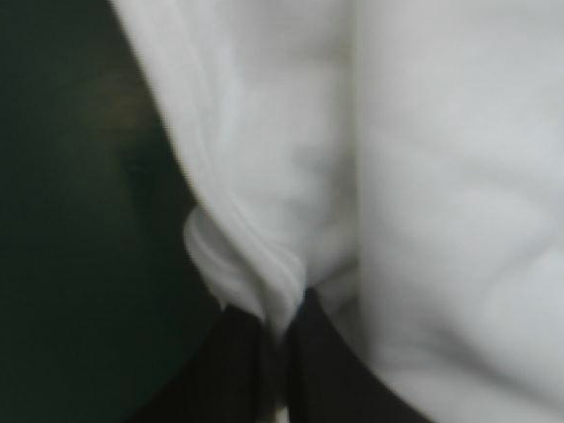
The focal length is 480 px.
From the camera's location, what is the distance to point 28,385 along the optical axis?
5.62 inches

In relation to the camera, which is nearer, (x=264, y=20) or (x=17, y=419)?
(x=264, y=20)

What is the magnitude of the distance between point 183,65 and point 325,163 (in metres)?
0.035

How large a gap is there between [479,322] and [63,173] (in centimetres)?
9.9

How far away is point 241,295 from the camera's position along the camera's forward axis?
0.102 metres

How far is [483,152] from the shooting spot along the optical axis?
100 mm

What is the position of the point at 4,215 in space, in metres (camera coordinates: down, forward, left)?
(0.001, 0.118, 0.068)

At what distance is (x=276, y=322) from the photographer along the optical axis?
102 millimetres

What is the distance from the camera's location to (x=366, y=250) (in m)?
0.107

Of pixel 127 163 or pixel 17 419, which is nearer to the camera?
pixel 127 163

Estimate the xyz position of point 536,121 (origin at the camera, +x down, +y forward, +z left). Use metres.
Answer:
(-0.019, 0.101, -0.052)

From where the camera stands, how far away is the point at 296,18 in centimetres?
9.5

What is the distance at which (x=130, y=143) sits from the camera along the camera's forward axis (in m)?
0.102

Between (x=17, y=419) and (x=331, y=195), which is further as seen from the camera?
(x=17, y=419)

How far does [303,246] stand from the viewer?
106 millimetres

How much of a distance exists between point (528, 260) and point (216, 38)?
0.266ft
